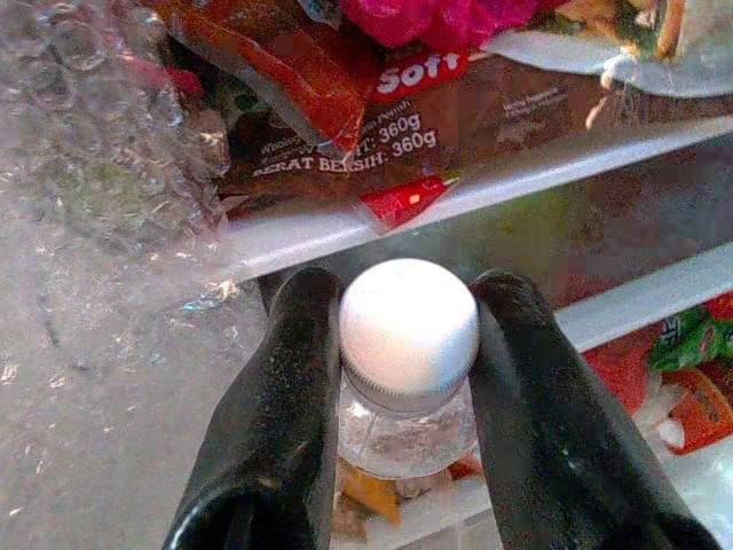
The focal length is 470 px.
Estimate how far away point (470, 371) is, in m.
0.09
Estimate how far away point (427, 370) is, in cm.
8.3
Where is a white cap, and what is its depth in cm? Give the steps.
Position in the image: (408, 321)
Edges: (408, 259), (408, 410)
Span in pixels = 410 - 259 = 151 px
True span: about 2.9 cm
Distance = focal length * true span / span in pixels = 470 * 2.9 / 151 = 9.0 cm
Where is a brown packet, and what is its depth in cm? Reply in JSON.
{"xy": [447, 114], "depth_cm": 18.2}
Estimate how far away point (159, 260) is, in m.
0.15
